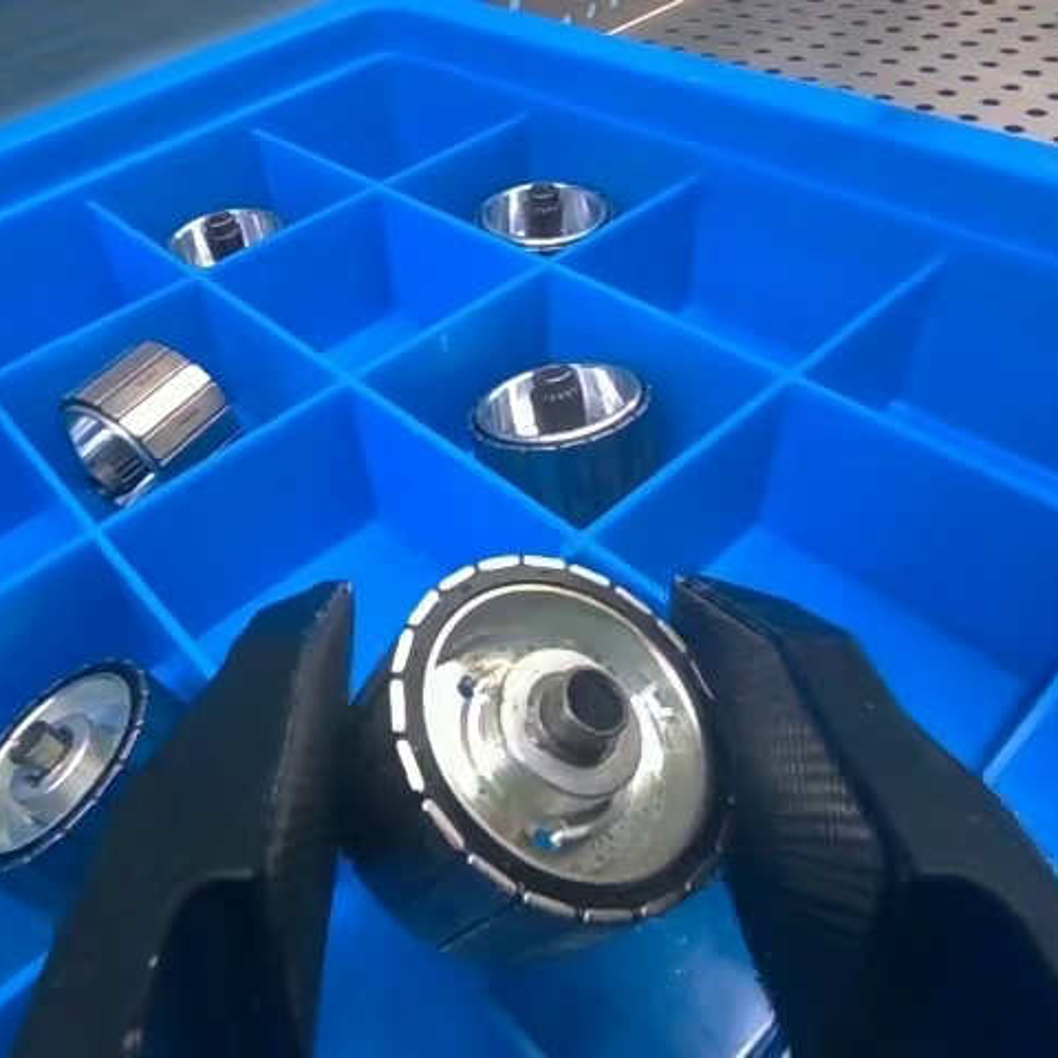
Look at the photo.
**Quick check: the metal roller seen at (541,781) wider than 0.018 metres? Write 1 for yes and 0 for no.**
1

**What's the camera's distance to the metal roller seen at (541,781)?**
The metal roller seen at (541,781) sits about 78 millimetres away.

